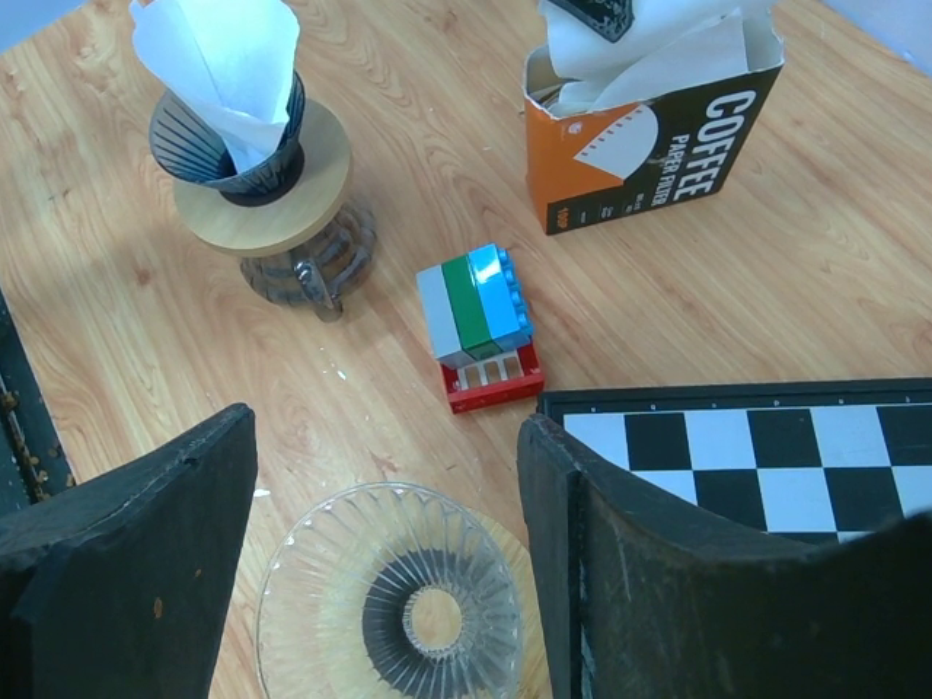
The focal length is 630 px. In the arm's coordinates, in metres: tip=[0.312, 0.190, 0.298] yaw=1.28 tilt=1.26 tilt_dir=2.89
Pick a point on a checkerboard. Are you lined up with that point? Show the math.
Checkerboard: at (813, 459)
Going straight down, the gripper lands at: (458, 533)
Error right in the picture ≈ 0.208 m
Error up in the picture ≈ 0.033 m
Picture right, in the arm's axes = (cos(yaw), sin(yaw)) = (cos(1.28), sin(1.28)) = (0.287, 0.958)
Picture up, in the arm's axes = (-sin(yaw), cos(yaw)) = (-0.958, 0.287)
Move = error right × picture right + error up × picture up = 0.208 × (0.287, 0.958) + 0.033 × (-0.958, 0.287) = (0.028, 0.209) m
Goal = tip + move = (0.312, 0.190) + (0.028, 0.209) = (0.340, 0.399) m
Length of the move = √(0.028² + 0.209²) = 0.211 m
Lined up (within 0.02 m)? 0.211 ≥ 0.02, so no
